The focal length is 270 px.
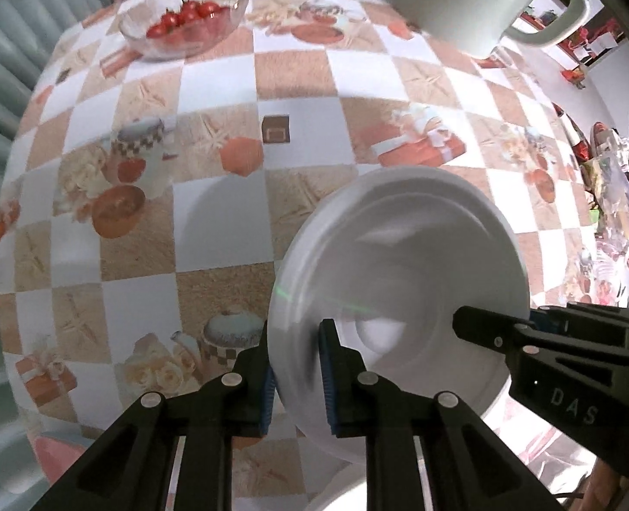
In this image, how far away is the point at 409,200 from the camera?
106 mm

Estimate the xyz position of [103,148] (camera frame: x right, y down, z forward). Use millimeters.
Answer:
(-169, -88, 154)

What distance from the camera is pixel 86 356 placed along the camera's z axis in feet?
0.441

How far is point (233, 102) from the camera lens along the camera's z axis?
17.1 centimetres

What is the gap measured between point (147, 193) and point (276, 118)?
0.105 metres

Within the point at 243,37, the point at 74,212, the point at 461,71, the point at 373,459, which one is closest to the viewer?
the point at 373,459

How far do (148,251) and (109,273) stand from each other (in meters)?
0.037

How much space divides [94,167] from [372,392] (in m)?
0.235

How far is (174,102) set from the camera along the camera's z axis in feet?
0.544

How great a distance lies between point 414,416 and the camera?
0.062 metres

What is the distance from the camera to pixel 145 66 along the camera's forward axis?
16.6cm

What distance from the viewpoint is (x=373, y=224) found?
11.5cm

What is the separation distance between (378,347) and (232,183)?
0.434ft

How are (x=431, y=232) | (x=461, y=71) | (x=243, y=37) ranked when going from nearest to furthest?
(x=431, y=232)
(x=243, y=37)
(x=461, y=71)

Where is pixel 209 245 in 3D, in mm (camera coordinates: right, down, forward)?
(-65, -6, 158)

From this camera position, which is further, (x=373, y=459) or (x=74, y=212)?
(x=74, y=212)

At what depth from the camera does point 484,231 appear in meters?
0.109

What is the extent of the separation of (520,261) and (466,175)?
4.50 inches

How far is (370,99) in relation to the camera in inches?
7.31

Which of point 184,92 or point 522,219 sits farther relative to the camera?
point 522,219

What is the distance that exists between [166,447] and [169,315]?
0.112m

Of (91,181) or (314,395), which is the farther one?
(91,181)

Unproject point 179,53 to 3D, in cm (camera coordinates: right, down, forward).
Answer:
(-11.2, -17.6, 15.9)
